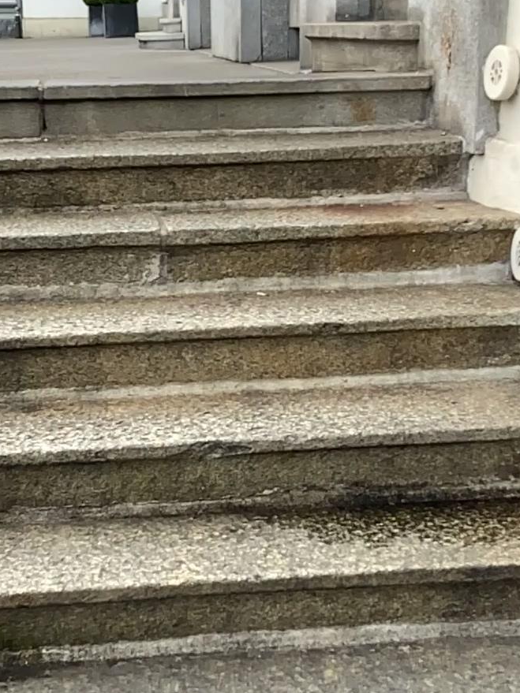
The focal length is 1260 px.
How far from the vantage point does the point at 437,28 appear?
13.1 ft

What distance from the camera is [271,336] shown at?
3.17 m

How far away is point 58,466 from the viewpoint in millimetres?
2768

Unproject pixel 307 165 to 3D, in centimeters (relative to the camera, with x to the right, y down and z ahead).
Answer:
(14, -54, 376)

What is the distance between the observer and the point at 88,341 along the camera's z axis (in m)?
3.08

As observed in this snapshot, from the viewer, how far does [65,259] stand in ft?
10.8

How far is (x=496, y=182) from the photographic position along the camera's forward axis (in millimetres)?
3681

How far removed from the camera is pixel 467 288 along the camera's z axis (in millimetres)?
3252

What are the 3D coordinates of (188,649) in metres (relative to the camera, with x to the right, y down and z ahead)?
(-0.14, 0.60, 2.48)

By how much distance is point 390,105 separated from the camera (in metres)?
4.11

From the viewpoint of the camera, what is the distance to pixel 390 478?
9.18ft
